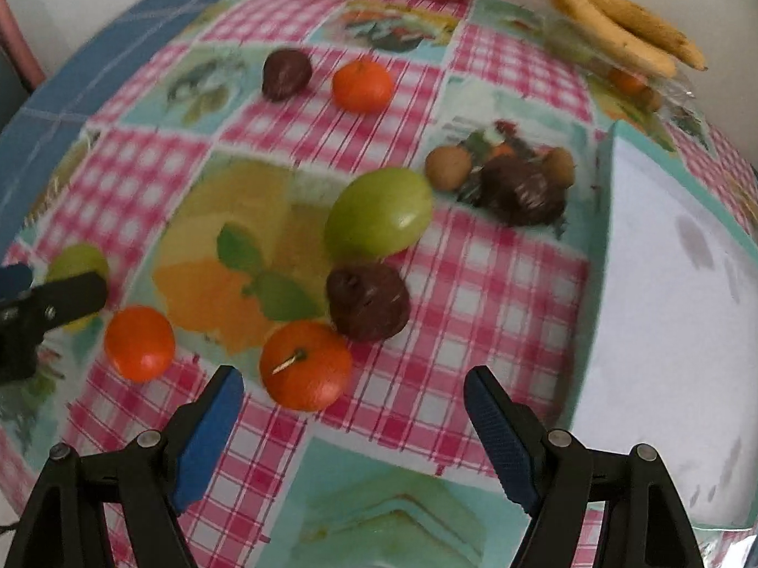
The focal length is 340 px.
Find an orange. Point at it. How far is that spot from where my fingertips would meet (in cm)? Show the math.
Where the fingertips would meet: pixel (353, 373), depth: about 12.9 cm
Orange: pixel (305, 365), depth: about 11.7 cm
Ahead = object depth - fingertip depth = 11.7 - 12.9 = -1.2 cm
Right of the fingertips: about -1.7 cm
Down from the fingertips: about -0.6 cm
Distance = sqrt(ahead^2 + right^2 + down^2) = sqrt((-1.2)^2 + (-1.7)^2 + (-0.6)^2) = 2.2 cm
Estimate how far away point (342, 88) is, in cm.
17.7
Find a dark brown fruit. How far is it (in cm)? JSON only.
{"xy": [286, 66], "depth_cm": 18.4}
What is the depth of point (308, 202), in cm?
17.3
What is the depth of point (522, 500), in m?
0.06
